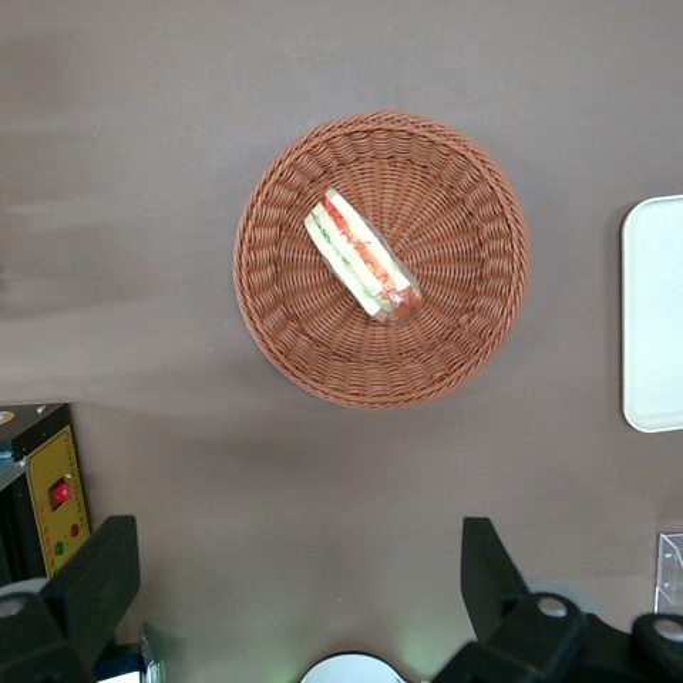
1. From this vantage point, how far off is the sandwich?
Approximately 50 cm.
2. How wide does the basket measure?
Approximately 29 cm.
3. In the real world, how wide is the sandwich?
Approximately 5 cm.
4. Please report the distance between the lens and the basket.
Approximately 58 cm.
